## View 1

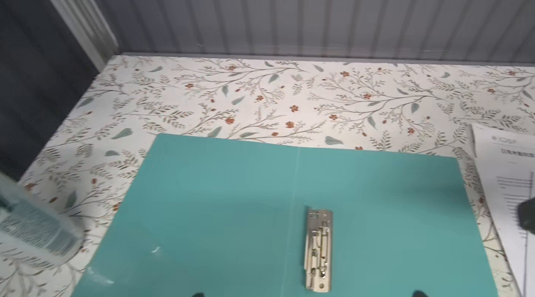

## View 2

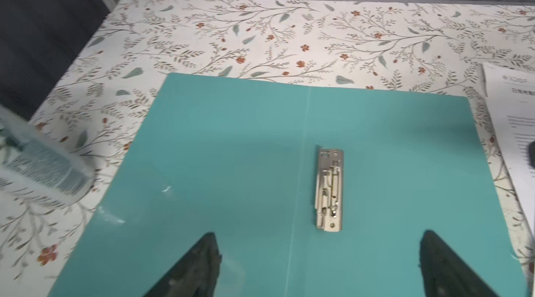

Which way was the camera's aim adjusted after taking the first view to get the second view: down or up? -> down
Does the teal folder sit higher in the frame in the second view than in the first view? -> yes
